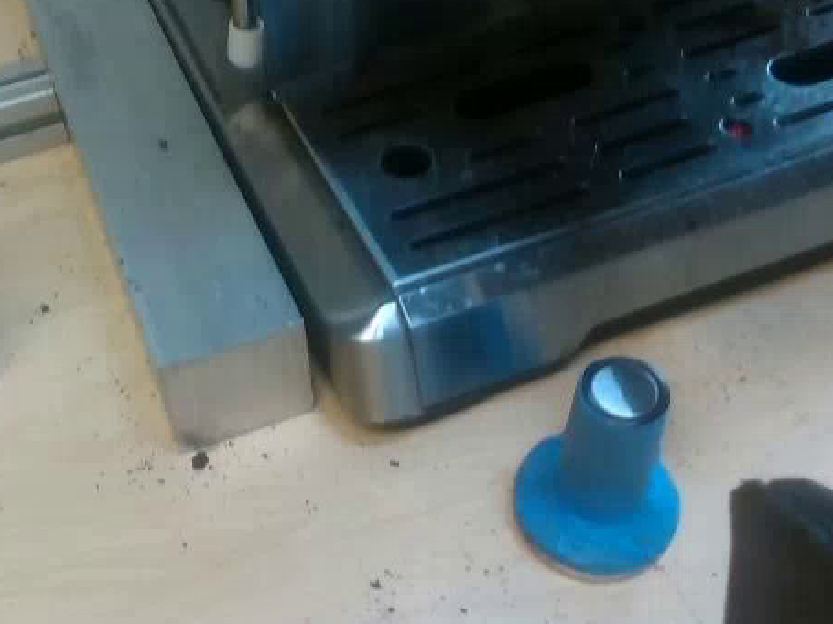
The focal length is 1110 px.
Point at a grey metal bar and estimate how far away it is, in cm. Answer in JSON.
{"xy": [143, 149], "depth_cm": 41.6}
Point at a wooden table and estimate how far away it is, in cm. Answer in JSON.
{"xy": [216, 588], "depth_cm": 35.1}
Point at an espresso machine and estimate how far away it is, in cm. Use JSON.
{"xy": [546, 130], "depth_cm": 39.8}
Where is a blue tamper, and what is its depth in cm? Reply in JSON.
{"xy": [597, 469], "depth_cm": 32.1}
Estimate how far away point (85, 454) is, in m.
0.390
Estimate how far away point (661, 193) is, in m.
0.372
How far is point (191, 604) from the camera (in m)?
0.349
